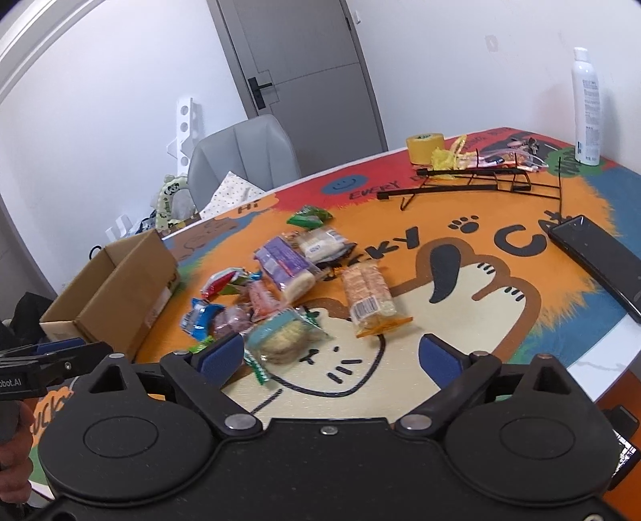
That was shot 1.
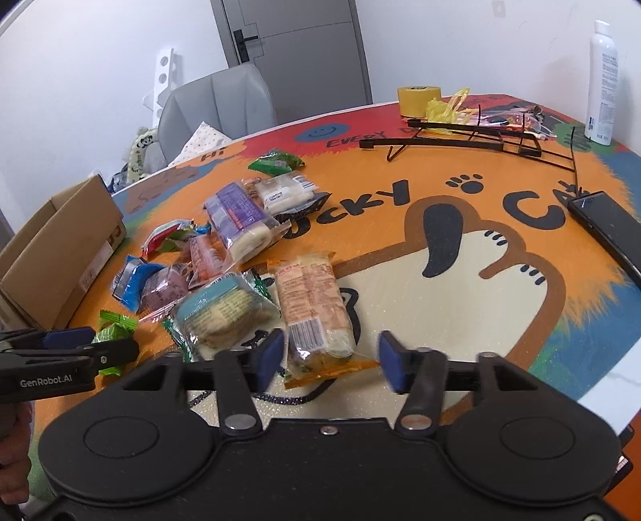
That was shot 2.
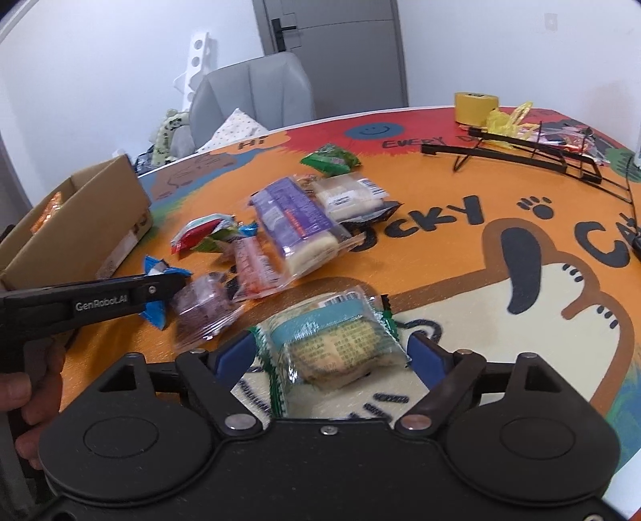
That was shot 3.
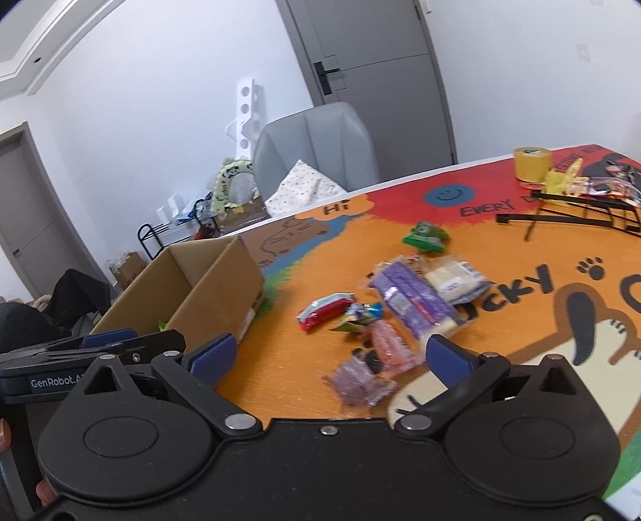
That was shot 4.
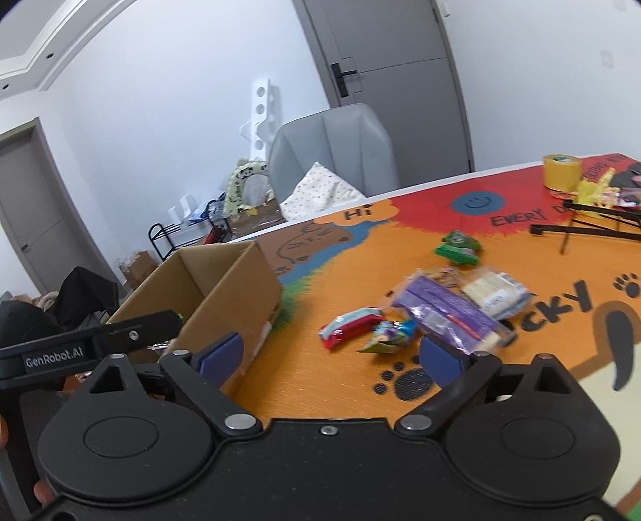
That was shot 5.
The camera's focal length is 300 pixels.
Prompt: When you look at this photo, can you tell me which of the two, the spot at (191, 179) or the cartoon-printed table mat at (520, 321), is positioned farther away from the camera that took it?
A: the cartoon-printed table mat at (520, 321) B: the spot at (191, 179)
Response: B: the spot at (191, 179)

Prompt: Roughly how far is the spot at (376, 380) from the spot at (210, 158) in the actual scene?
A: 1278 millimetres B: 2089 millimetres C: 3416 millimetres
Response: B: 2089 millimetres

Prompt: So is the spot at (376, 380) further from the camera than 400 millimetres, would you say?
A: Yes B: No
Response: B: No

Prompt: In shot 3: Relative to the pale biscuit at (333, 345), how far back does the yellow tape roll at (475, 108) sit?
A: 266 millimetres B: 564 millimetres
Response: A: 266 millimetres

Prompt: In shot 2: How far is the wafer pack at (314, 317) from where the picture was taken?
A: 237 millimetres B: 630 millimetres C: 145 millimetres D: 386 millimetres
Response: C: 145 millimetres

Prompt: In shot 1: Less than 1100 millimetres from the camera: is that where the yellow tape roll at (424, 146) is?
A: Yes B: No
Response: A: Yes

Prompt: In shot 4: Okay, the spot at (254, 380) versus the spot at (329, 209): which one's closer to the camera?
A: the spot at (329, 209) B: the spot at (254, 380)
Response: B: the spot at (254, 380)

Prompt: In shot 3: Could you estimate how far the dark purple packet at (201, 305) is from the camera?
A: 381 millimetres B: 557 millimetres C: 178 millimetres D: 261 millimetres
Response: C: 178 millimetres

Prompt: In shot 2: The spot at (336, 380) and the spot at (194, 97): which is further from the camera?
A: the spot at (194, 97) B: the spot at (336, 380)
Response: A: the spot at (194, 97)

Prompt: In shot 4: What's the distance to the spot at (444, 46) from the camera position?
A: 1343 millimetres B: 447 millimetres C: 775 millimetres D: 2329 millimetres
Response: A: 1343 millimetres

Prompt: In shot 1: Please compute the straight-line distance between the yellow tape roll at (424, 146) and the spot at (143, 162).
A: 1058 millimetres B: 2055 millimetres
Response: B: 2055 millimetres

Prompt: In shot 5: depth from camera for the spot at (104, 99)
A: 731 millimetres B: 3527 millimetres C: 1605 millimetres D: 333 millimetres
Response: C: 1605 millimetres

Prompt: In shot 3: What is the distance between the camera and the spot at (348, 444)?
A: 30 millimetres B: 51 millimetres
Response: B: 51 millimetres

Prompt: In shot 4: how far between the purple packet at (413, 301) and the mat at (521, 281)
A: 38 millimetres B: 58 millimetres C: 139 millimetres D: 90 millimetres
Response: C: 139 millimetres

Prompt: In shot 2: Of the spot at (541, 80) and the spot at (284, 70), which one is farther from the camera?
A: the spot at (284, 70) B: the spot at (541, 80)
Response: A: the spot at (284, 70)

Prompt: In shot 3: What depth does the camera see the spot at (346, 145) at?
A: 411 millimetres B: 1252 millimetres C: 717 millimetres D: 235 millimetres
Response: A: 411 millimetres

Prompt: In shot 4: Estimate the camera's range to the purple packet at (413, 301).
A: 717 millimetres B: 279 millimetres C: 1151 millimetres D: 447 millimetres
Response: B: 279 millimetres

